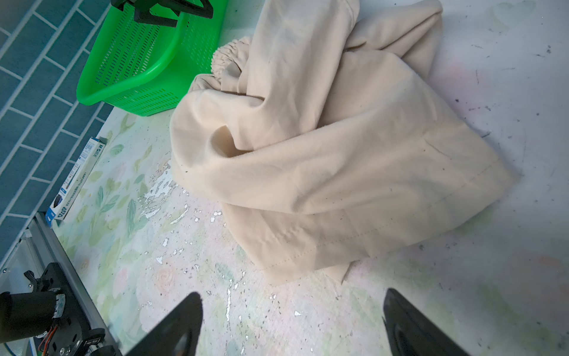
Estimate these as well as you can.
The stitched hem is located 111 mm from the end effector's fingertips.
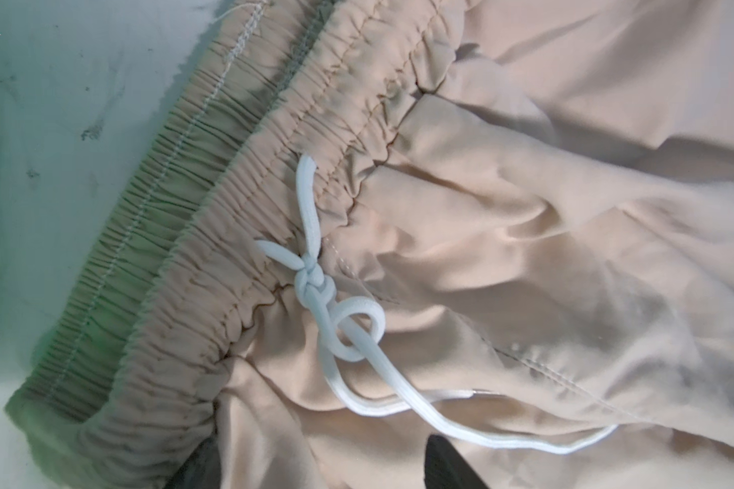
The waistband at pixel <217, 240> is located 66 mm from the end effector's fingertips.
